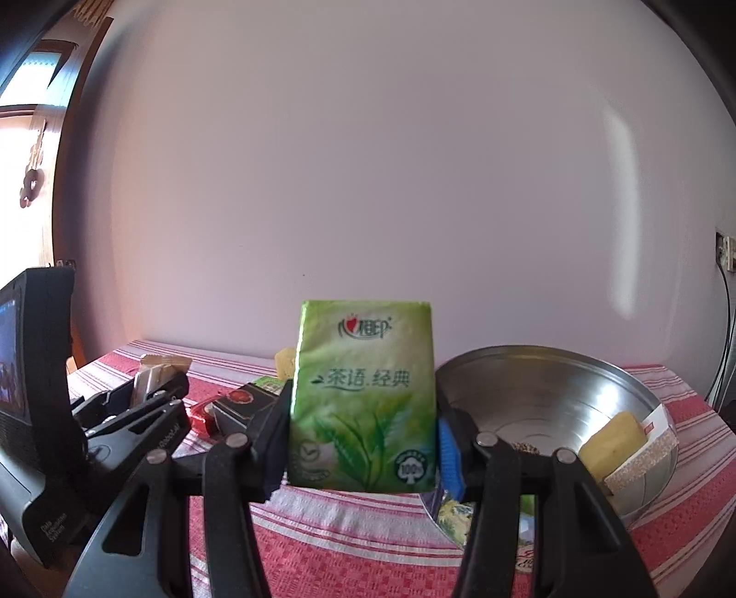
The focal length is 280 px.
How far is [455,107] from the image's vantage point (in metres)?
0.295

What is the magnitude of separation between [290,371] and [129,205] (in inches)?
22.33

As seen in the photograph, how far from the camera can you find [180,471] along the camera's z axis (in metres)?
0.061

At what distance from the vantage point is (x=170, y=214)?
1.429 feet

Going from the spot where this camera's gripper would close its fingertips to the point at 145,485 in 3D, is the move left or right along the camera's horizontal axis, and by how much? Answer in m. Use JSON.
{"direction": "left", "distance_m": 0.059}

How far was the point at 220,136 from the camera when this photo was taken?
0.370 metres

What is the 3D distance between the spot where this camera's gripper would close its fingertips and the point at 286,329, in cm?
33.9

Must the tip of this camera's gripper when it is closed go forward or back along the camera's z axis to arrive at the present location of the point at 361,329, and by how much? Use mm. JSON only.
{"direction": "back", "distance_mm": 25}

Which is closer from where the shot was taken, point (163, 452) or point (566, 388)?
point (163, 452)

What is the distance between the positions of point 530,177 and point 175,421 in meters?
0.450

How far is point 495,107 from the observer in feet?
0.921

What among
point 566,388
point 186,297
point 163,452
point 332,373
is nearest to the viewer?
point 163,452

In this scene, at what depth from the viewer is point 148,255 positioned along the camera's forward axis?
47.5cm

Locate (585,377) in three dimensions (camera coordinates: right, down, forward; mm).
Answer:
(283, 79, 262)

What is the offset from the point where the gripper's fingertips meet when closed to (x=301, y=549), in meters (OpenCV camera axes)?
(-0.041, 0.128, 0.014)

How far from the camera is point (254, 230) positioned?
40.9cm

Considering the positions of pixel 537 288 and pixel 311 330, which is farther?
pixel 537 288

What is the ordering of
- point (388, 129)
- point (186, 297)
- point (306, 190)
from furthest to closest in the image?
point (186, 297) → point (306, 190) → point (388, 129)

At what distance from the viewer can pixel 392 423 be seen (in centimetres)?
8.8

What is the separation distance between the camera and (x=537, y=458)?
6.8cm

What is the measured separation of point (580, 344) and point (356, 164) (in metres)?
0.441

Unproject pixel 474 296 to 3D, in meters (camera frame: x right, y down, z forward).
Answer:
(0.159, -0.026, 0.369)

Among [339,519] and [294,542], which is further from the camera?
[339,519]

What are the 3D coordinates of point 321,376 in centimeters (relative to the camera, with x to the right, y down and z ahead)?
(-1.3, 2.2, 9.6)

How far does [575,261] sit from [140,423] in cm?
49.8

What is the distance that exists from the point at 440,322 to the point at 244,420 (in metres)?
0.287

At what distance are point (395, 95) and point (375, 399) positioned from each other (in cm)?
40.0
